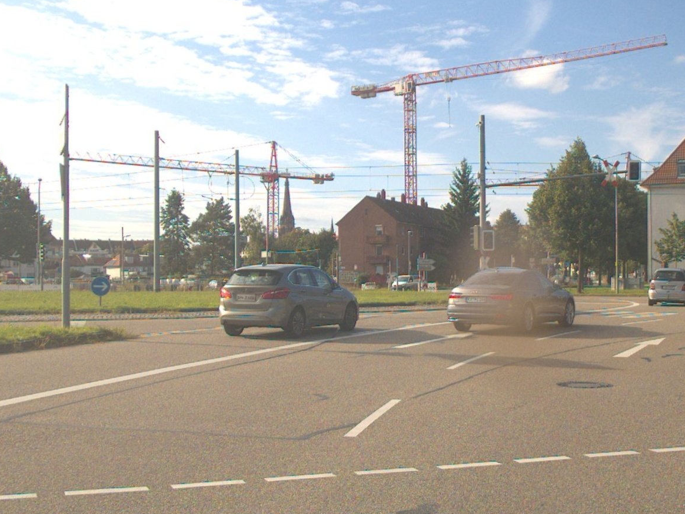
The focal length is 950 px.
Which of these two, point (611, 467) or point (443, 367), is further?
point (443, 367)

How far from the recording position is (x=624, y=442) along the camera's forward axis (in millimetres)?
8414

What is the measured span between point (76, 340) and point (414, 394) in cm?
957

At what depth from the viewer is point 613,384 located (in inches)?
495

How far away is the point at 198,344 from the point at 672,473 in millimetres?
12718

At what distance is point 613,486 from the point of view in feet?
22.2

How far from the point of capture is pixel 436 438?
8.69m

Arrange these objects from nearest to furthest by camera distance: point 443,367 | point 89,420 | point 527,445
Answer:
point 527,445 → point 89,420 → point 443,367

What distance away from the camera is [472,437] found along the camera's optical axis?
8.72m

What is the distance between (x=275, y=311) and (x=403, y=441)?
12.0 m

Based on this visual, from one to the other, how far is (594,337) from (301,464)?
1428cm

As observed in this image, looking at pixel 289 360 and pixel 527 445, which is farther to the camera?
pixel 289 360

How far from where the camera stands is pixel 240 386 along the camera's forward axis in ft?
41.3

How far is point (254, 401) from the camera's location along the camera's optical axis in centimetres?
1103

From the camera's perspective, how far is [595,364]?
15.2 m

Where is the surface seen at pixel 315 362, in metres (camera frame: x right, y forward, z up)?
(-0.44, 15.61, -1.65)

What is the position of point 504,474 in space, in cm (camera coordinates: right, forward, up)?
(123, 713, -157)

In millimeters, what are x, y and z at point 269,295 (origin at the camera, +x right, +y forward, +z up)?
(-1546, 20217, -775)

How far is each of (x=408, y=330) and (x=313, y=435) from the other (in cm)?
1374

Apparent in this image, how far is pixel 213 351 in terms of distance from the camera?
17505 mm

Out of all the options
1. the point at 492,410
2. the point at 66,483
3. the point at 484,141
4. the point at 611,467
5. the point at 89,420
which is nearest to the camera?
the point at 66,483

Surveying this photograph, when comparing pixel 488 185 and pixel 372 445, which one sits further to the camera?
pixel 488 185

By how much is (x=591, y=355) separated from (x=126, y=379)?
322 inches
